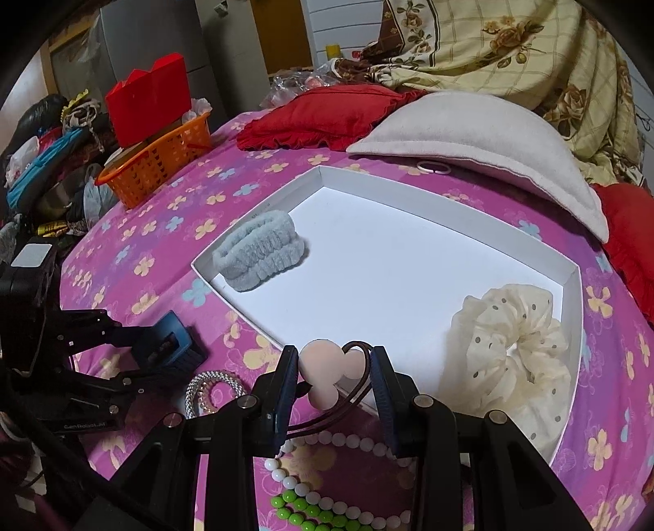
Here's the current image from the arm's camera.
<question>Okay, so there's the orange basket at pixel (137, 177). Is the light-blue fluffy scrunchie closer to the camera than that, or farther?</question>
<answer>closer</answer>
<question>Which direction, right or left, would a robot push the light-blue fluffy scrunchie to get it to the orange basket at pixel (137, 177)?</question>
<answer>left</answer>
